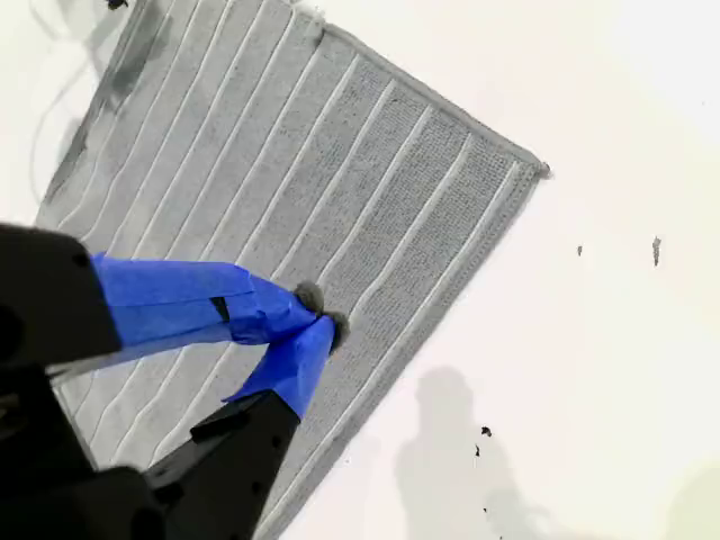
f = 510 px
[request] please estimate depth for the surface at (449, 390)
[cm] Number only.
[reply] 20
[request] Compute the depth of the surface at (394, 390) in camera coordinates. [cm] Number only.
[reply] 21
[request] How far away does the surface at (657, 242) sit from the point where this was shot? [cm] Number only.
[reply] 17
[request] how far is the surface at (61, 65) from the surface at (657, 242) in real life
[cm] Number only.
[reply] 39
